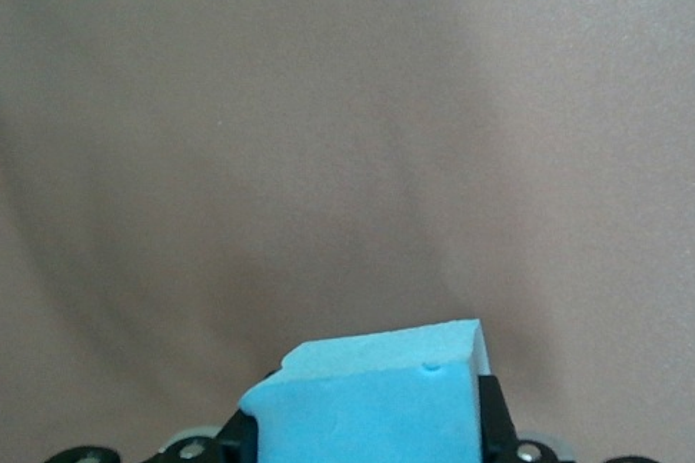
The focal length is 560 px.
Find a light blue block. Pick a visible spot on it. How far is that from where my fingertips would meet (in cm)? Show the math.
Where the fingertips would meet: at (381, 419), depth ≈ 16.4 cm
Light blue block: at (369, 417), depth ≈ 11.7 cm
Ahead = object depth − fingertip depth = 11.7 − 16.4 = -4.7 cm
Right of the fingertips ≈ 0.0 cm
Down from the fingertips ≈ -1.8 cm
Distance = √(ahead² + right² + down²) = √((-4.7)² + 0.0² + (-1.8)²) = 5.0 cm
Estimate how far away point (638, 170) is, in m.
0.166
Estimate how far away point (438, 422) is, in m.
0.114
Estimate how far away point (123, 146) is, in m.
0.208
